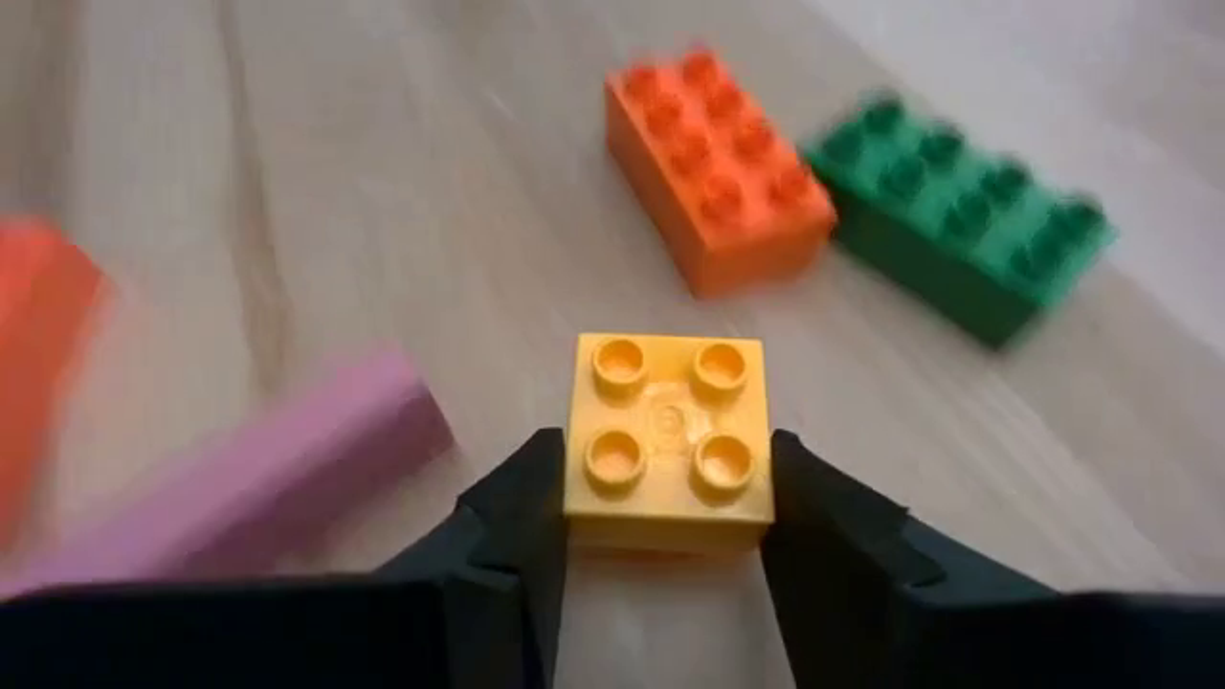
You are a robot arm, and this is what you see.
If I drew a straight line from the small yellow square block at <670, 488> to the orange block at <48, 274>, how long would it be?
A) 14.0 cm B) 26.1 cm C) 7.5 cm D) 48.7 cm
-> A
